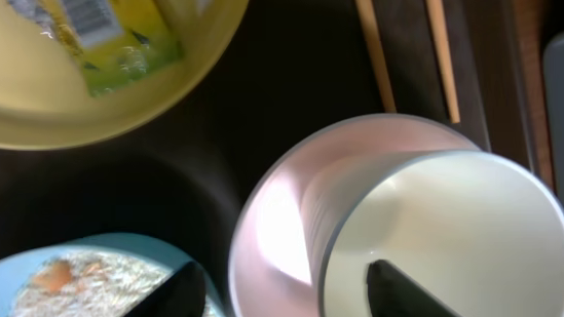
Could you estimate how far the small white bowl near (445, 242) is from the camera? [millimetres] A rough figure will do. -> Roughly 152 millimetres from the viewpoint.
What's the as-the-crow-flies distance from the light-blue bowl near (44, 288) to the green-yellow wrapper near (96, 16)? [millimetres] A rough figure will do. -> Somewhere around 122 millimetres.
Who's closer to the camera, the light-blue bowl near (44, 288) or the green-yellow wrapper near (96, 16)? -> The nearer one is the green-yellow wrapper.
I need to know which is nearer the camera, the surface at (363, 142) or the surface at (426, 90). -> That's the surface at (363, 142).
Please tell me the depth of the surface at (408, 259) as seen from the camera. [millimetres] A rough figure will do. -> Approximately 164 millimetres.
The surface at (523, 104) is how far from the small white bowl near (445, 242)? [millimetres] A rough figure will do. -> approx 87 millimetres
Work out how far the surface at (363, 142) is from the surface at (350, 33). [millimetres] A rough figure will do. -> 56 millimetres or so.
